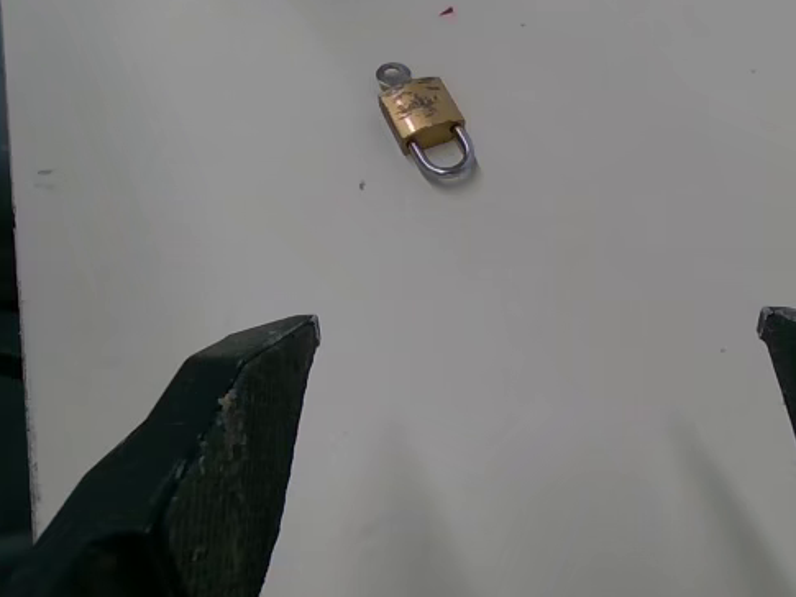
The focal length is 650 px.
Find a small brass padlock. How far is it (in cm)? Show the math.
Position in the image: (420, 110)
Edges: (394, 135), (455, 103)
Apparent span = sqrt((455 - 394)^2 + (135 - 103)^2) = 69 px
Physical span: about 2.5 cm
Depth = focal length * physical span / apparent span = 650 * 2.5 / 69 = 23.6 cm
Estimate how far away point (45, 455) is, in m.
0.17
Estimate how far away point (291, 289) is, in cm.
19.4
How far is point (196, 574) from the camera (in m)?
0.06
